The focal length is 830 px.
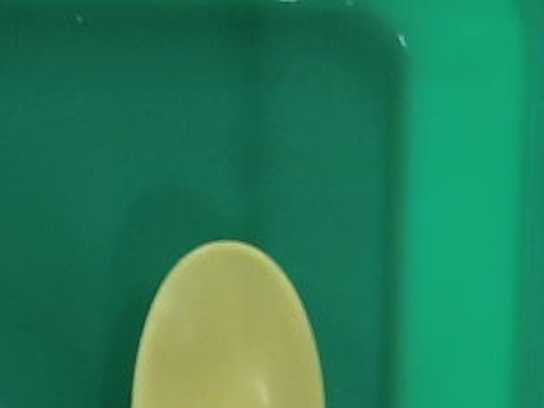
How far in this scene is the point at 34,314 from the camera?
0.502 feet

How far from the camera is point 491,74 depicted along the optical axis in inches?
5.61

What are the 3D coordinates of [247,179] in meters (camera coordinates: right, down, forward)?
(-0.005, -0.005, 0.158)

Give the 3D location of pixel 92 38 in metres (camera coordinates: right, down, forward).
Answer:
(-0.033, -0.031, 0.152)

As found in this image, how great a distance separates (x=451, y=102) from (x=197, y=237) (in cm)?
5.2

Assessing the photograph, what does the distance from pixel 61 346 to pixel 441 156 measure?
78mm

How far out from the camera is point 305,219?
0.160 metres

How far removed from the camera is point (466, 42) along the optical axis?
0.146m

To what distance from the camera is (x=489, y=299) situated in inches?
5.67

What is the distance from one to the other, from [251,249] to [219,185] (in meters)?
0.014

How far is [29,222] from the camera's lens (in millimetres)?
152

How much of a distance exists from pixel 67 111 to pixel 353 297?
6.5 cm

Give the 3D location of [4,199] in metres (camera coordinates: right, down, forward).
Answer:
(-0.050, -0.001, 0.151)

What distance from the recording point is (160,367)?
0.148 meters

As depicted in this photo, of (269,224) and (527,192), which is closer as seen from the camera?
(527,192)

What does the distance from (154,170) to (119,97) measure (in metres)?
0.015

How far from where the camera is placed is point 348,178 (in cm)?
16.1

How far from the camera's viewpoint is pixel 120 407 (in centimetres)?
15.6

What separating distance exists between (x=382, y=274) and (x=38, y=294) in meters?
0.066
